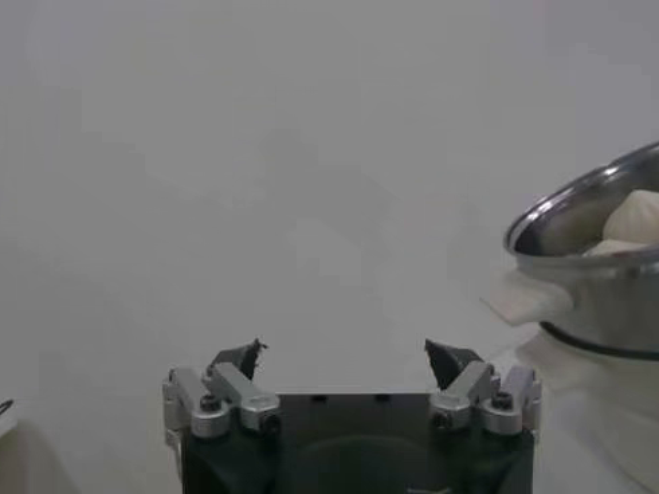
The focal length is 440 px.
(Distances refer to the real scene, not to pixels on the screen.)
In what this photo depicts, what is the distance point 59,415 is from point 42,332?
13.0 cm

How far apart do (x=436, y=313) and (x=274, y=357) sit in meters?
0.247

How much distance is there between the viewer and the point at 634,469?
0.337m

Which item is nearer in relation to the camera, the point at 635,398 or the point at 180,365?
the point at 635,398

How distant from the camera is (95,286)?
0.627m

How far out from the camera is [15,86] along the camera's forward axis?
1.945ft

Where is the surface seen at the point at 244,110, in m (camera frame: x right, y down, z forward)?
(-0.117, -0.188, 0.607)

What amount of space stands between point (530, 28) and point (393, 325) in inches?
18.10

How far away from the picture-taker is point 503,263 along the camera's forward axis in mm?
646

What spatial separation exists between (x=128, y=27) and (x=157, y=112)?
0.117m

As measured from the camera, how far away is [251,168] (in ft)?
2.022

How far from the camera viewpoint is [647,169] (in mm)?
433

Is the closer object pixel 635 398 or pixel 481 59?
pixel 635 398

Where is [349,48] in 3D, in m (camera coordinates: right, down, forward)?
(0.027, -0.271, 0.605)

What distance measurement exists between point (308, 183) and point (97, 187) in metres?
0.297

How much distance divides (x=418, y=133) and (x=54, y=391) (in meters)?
0.653

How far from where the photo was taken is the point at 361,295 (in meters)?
0.642

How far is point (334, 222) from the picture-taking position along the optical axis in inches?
24.77

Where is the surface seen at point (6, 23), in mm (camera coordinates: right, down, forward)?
(-437, -301, 582)

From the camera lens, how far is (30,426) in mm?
649
